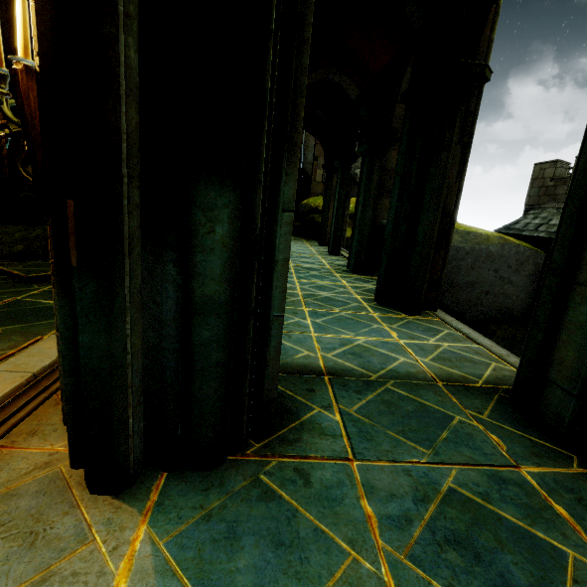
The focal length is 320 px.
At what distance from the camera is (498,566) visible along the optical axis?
1371 millimetres

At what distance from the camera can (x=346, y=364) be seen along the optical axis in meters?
3.05

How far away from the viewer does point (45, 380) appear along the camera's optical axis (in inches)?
86.5

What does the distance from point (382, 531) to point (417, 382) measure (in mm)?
1533

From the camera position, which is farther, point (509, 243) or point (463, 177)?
point (509, 243)

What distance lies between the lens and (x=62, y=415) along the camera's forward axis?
197 cm

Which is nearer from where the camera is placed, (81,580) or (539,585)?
(81,580)

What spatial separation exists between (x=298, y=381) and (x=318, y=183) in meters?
17.6

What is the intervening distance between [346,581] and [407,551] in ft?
1.03

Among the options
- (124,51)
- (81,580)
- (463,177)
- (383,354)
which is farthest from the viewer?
(463,177)

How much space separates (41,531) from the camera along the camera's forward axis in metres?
1.31

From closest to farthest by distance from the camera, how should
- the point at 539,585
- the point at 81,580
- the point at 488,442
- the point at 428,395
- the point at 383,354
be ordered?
the point at 81,580, the point at 539,585, the point at 488,442, the point at 428,395, the point at 383,354

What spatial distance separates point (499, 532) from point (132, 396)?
1.80 meters

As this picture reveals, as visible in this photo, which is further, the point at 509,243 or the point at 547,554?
the point at 509,243

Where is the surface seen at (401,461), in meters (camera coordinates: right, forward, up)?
(0.63, 1.89, -0.98)

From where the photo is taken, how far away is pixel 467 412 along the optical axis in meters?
2.45

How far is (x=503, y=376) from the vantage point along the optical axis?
310 cm

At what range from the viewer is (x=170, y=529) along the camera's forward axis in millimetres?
1374

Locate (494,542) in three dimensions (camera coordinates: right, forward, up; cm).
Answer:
(90, 147, -112)

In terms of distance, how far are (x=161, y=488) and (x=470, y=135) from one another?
532cm

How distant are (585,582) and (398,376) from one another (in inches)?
64.4

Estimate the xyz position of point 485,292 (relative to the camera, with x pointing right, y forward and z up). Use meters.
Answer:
(8.36, 13.94, 0.07)

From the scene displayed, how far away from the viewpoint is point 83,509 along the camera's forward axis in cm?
142
